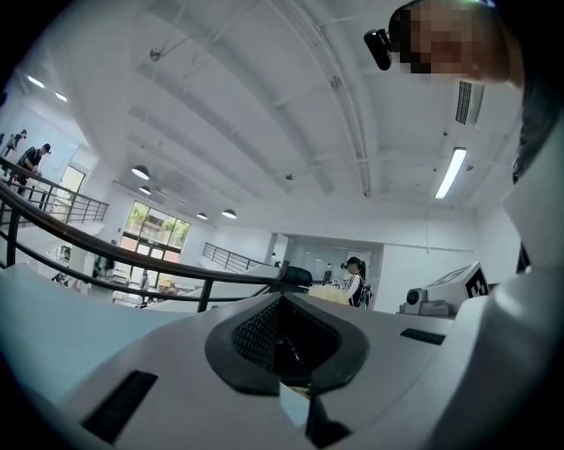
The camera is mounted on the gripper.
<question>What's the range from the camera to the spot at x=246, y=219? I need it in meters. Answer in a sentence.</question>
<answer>The depth is 5.75 m.</answer>
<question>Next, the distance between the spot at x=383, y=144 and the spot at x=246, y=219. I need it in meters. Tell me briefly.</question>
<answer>Estimated: 5.28 m.</answer>
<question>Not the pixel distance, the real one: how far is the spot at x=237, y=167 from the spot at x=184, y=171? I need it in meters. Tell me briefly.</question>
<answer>Looks like 2.28 m.</answer>
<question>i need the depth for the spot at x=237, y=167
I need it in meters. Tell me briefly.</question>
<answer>Roughly 4.12 m.</answer>
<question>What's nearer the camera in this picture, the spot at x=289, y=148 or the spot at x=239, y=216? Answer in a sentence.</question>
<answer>The spot at x=289, y=148 is the nearer one.</answer>
